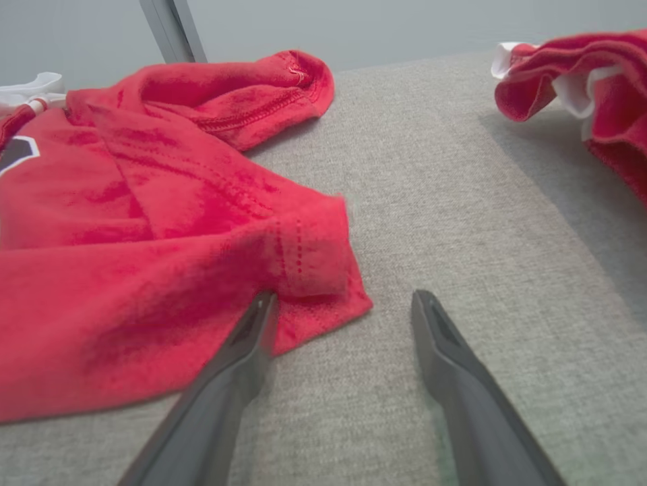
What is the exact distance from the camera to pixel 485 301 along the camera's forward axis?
102 millimetres

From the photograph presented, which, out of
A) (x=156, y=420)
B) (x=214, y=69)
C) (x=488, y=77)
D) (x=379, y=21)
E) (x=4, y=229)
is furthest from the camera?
(x=379, y=21)

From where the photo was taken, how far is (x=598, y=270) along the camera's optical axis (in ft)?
0.35

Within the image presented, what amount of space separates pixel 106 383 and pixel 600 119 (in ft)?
0.58

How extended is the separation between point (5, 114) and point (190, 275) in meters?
0.25

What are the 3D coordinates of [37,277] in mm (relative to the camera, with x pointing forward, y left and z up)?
(100, 86, -10)

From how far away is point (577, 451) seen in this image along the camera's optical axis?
7.1 centimetres

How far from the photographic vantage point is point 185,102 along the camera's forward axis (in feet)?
0.52

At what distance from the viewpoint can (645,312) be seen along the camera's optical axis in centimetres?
9.4

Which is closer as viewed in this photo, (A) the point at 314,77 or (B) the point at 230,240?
(B) the point at 230,240

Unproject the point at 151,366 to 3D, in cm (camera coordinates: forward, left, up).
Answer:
(9.2, 4.8, -3.5)

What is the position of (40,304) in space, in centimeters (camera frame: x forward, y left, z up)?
(9.8, 8.3, -1.8)

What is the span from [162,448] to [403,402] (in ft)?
0.19

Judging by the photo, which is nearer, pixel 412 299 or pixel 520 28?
pixel 412 299

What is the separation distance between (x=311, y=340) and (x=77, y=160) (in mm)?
137

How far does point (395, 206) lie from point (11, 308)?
0.13 metres

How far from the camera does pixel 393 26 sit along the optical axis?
539 mm

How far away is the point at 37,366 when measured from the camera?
8.7 centimetres

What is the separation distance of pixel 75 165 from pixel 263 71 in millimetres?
104

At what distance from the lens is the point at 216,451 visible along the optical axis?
61 mm

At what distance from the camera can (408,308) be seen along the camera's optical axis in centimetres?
10.3

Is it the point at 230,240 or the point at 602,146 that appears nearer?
the point at 230,240

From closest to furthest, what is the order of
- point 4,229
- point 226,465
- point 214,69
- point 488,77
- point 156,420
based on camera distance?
point 226,465
point 156,420
point 4,229
point 214,69
point 488,77
